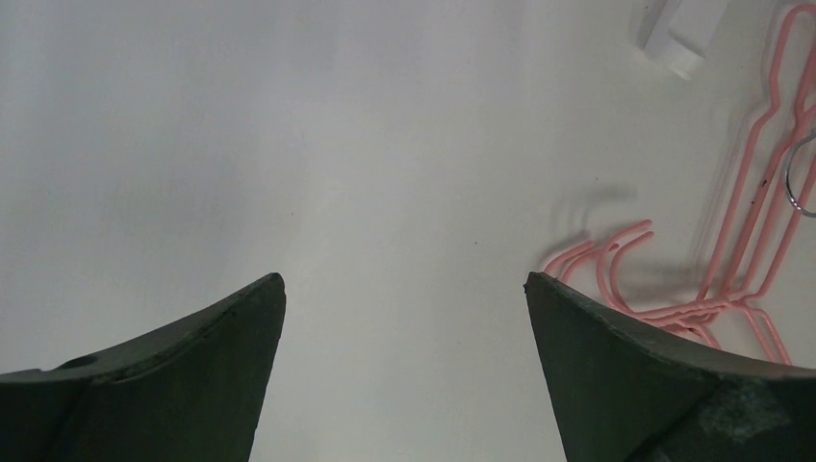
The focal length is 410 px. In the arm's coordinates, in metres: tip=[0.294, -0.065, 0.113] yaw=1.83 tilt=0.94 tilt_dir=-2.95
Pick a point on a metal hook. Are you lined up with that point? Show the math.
Metal hook: pixel (789, 192)
Spot straight below the gripper: (391, 271)
Offset right in the picture ≈ 0.265 m
Offset up in the picture ≈ 0.050 m
Picture right, in the arm's axes = (cos(yaw), sin(yaw)) = (cos(1.83), sin(1.83)) = (-0.256, 0.967)
Picture up, in the arm's axes = (-sin(yaw), cos(yaw)) = (-0.967, -0.256)
Move = offset right × picture right + offset up × picture up = 0.265 × (-0.256, 0.967) + 0.050 × (-0.967, -0.256) = (-0.116, 0.243) m
Goal = tip + move = (0.294, -0.065) + (-0.116, 0.243) = (0.178, 0.178) m
Distance to move = √((-0.116)² + 0.243²) = 0.269 m
Lined up (within 0.02 m)? 0.269 ≥ 0.02, so no
